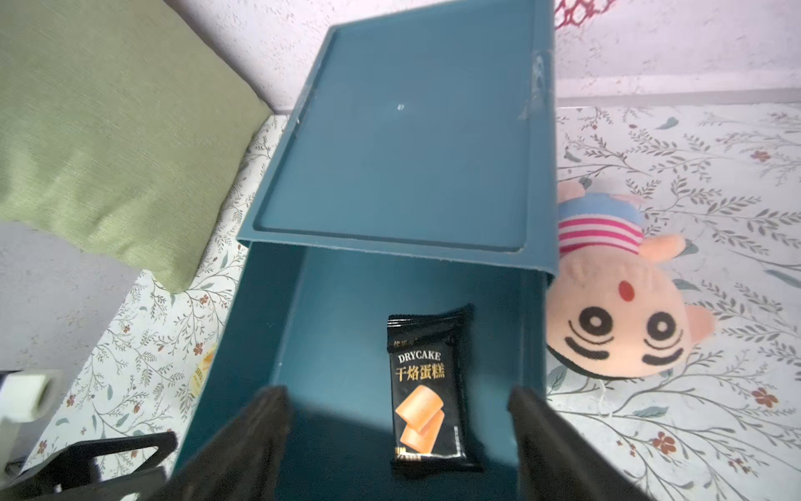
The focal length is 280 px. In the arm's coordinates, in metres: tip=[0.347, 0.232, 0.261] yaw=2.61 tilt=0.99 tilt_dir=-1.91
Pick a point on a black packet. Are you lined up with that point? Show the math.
Black packet: pixel (422, 360)
Going straight down, the gripper lands at: (439, 407)
Gap right in the image ≈ -0.008 m
Gap up in the image ≈ 0.025 m
Image right, in the arm's axes = (cos(yaw), sin(yaw)) = (cos(2.61), sin(2.61)) = (-0.862, 0.507)
Image up, in the arm's axes = (-sin(yaw), cos(yaw)) = (-0.507, -0.862)
Move = gap right × image right + gap up × image up = -0.008 × (-0.862, 0.507) + 0.025 × (-0.507, -0.862) = (-0.006, -0.026) m
New position = tip + move = (0.347, 0.232) + (-0.006, -0.026) = (0.341, 0.206) m
Distance to move = √((-0.006)² + (-0.026)²) = 0.027 m
Lined up (within 0.02 m)? 0.027 ≥ 0.02, so no
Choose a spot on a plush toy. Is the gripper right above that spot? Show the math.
Plush toy: pixel (619, 321)
Going straight down, the gripper lands at: (439, 407)
Gap right in the image ≈ 0.133 m
Gap up in the image ≈ 0.056 m
Image right, in the arm's axes = (cos(yaw), sin(yaw)) = (cos(2.61), sin(2.61)) = (-0.862, 0.507)
Image up, in the arm's axes = (-sin(yaw), cos(yaw)) = (-0.507, -0.862)
Move = gap right × image right + gap up × image up = 0.133 × (-0.862, 0.507) + 0.056 × (-0.507, -0.862) = (-0.143, 0.019) m
New position = tip + move = (0.347, 0.232) + (-0.143, 0.019) = (0.204, 0.251) m
Distance to move = √((-0.143)² + 0.019²) = 0.144 m
Lined up (within 0.02 m)? 0.144 ≥ 0.02, so no
